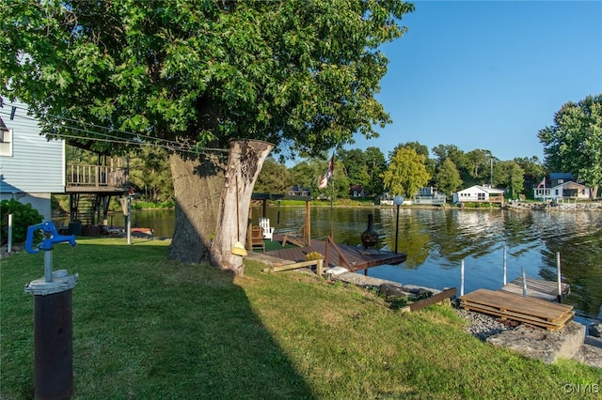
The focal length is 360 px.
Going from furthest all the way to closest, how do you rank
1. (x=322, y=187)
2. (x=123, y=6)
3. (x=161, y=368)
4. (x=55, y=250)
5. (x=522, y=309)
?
(x=322, y=187) > (x=55, y=250) > (x=522, y=309) > (x=123, y=6) > (x=161, y=368)

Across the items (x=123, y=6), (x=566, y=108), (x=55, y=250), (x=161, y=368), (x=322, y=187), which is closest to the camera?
(x=161, y=368)

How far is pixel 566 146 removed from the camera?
47.3 m

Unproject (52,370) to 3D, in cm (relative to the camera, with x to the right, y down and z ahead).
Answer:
(-186, 128, 272)

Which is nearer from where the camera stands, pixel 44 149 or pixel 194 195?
pixel 194 195

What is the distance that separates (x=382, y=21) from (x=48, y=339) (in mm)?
8877

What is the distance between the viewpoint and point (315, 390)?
336cm

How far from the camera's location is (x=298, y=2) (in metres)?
6.63

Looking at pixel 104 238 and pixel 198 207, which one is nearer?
pixel 198 207

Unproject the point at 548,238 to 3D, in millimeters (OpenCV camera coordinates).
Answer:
(16850, 2654, 24734)

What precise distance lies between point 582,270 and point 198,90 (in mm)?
17288

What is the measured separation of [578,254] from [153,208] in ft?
141

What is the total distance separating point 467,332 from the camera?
18.9ft

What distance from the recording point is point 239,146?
23.2ft

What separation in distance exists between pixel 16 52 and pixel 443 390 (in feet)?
20.6

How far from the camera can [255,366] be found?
365cm

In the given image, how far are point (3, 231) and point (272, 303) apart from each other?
29.7 ft

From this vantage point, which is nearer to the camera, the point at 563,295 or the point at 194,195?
the point at 194,195

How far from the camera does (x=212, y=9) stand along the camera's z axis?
18.9 ft

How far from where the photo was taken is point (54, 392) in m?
2.73

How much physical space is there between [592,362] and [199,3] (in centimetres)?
792

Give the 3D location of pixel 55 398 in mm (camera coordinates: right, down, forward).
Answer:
(-1849, 1495, 2734)

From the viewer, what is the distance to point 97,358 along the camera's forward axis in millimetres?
3449
